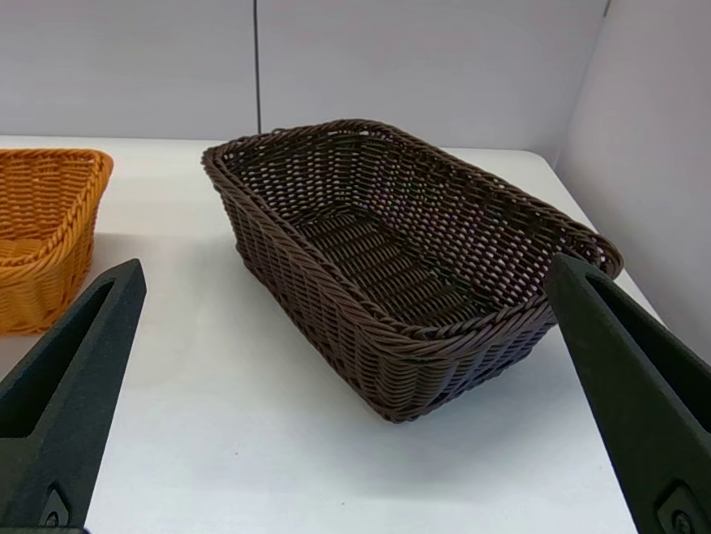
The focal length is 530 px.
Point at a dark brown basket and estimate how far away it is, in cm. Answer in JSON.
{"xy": [397, 248], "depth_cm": 46.7}
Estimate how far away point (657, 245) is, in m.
0.465
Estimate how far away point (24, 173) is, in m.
0.473
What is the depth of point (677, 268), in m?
0.440
